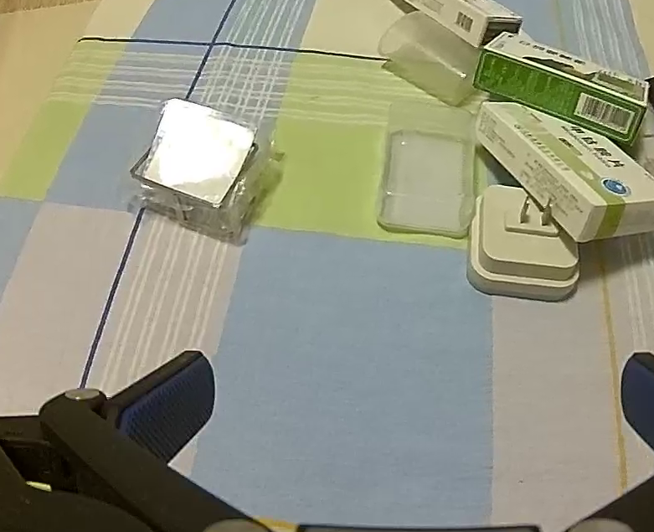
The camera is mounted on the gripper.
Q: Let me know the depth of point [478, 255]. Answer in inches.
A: Approximately 13.3 in.
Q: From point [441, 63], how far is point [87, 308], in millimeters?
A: Estimated: 287 mm.
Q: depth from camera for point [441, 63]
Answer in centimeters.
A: Roughly 42.0 cm from the viewpoint.
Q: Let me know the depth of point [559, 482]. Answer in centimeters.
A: About 28.7 cm from the camera.
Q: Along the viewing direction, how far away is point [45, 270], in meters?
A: Point [45, 270] sits about 0.363 m away.
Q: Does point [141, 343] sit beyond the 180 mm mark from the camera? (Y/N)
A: Y.
